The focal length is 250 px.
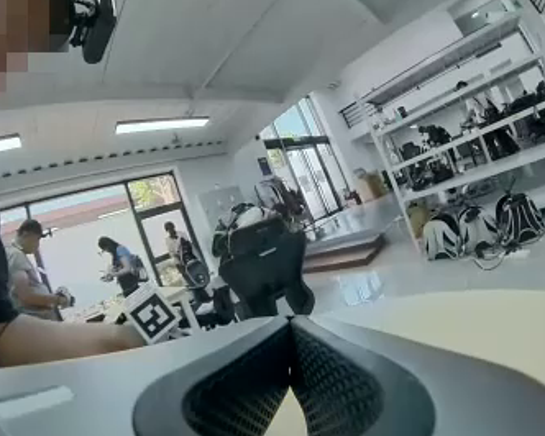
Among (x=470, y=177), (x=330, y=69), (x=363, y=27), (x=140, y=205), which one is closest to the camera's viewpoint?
(x=470, y=177)

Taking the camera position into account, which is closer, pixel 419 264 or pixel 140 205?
pixel 419 264

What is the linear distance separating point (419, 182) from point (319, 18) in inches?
85.76

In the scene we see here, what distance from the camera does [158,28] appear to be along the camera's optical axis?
5.578 ft

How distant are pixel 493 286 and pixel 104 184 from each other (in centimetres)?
515.4

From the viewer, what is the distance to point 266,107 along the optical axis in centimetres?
392.0

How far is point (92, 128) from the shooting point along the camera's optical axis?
107.00 inches

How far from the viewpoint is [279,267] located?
136.1 cm

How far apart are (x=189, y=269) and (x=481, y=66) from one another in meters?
9.25

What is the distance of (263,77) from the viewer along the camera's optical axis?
3.19 m

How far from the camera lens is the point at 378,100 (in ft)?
8.64

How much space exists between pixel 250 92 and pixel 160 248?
3030 mm

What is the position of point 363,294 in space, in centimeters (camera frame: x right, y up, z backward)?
(89.1, -76.7, -232.0)

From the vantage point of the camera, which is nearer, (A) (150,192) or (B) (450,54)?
(B) (450,54)

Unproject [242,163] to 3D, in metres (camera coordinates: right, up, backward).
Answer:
(-0.639, 1.139, -5.048)

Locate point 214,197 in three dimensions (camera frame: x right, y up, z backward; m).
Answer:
(-1.033, 0.356, -4.321)

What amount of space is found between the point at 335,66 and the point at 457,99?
5.737 ft

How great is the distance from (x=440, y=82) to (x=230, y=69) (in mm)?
7041

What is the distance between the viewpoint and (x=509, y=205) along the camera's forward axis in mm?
1525

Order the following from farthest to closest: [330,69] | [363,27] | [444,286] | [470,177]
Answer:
[330,69] → [363,27] → [470,177] → [444,286]

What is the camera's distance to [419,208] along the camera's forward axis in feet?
7.72

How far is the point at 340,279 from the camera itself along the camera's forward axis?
291.2 centimetres

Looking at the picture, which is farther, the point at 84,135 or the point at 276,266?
the point at 84,135
